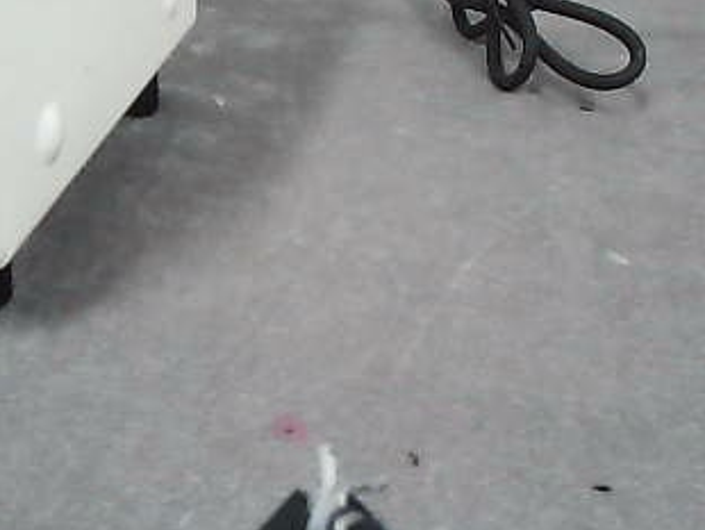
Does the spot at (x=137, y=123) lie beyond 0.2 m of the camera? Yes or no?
Yes
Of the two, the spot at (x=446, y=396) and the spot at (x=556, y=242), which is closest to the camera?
The spot at (x=446, y=396)
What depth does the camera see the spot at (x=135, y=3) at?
Around 0.37 m
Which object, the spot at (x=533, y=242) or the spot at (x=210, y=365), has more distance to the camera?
The spot at (x=533, y=242)
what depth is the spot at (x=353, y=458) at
Around 0.29 m
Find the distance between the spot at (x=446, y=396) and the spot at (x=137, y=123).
Around 0.20 m
